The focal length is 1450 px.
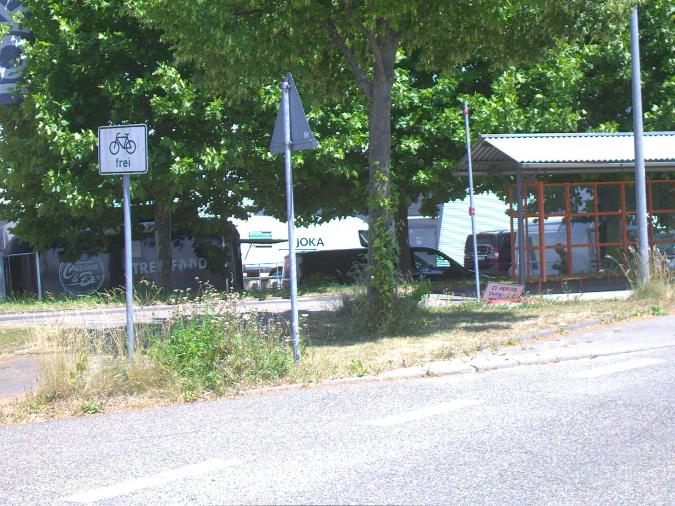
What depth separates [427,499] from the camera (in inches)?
312

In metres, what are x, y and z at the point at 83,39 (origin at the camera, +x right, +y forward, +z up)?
(-4.28, 24.30, 3.58)

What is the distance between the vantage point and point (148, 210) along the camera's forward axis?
28212 millimetres

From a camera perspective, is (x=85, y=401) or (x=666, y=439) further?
(x=85, y=401)

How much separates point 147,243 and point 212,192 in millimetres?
2259

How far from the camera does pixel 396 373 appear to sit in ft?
43.0

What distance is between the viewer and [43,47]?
2448 cm

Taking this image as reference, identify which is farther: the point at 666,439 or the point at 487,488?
the point at 666,439

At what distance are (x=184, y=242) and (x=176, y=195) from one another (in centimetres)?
240

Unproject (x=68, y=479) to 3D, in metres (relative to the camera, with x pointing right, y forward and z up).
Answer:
(-1.65, 8.84, -1.38)

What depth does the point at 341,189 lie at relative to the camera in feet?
96.5

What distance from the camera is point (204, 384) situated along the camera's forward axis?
40.6 ft

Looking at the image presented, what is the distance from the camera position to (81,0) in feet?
81.9

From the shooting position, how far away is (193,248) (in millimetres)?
31018

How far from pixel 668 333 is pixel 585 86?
35.5ft

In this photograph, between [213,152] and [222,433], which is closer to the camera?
[222,433]

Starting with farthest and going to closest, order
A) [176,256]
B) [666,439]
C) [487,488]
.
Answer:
[176,256], [666,439], [487,488]

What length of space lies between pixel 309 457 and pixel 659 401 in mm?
3597

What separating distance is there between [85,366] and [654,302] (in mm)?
10391

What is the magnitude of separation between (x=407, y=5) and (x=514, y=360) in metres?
4.58

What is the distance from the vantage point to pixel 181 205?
26.1 metres

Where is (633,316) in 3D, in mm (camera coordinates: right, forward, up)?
(3855, 18937, -821)

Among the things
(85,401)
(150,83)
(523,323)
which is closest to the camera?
(85,401)
